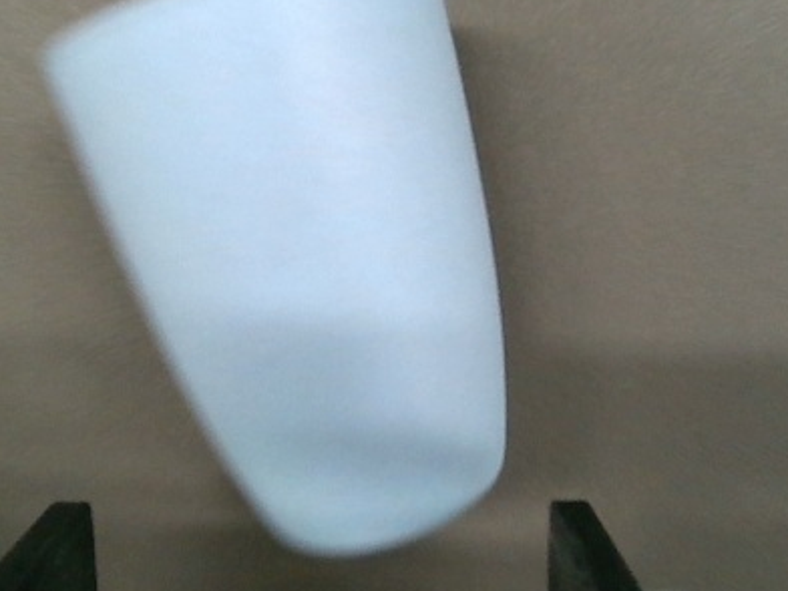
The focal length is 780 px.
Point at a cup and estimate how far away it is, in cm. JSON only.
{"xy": [264, 111], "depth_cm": 13.1}
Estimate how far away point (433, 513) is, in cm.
16.2
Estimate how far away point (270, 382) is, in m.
0.147
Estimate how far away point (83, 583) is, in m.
0.146
